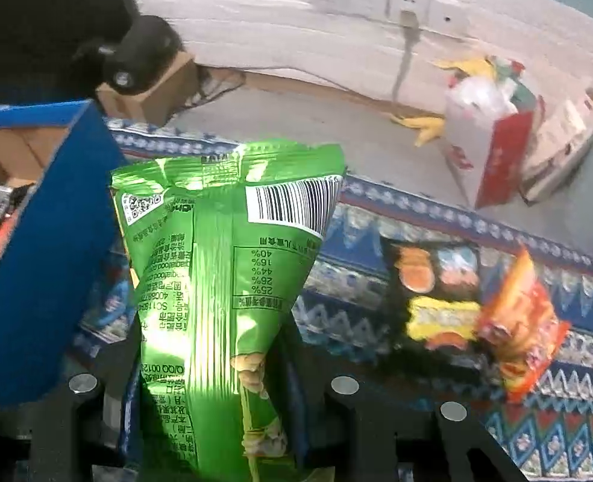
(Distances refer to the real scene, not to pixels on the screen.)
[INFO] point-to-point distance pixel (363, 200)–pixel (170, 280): 24.1 cm
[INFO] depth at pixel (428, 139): 84.9 cm
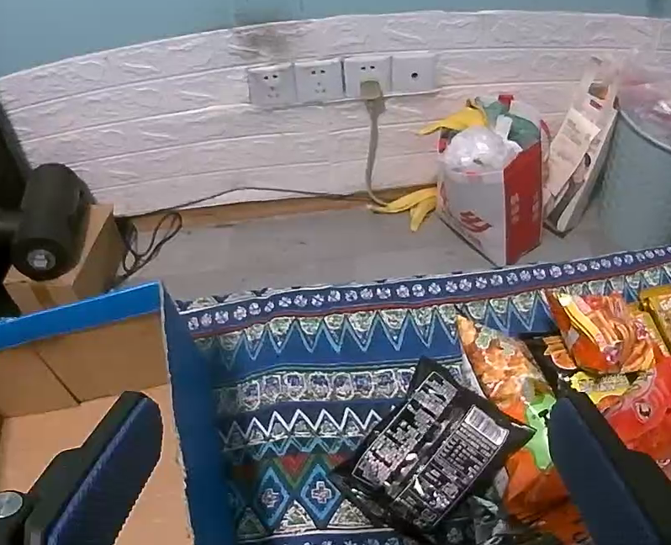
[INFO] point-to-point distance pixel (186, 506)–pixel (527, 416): 22.1 cm
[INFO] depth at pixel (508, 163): 76.5 cm
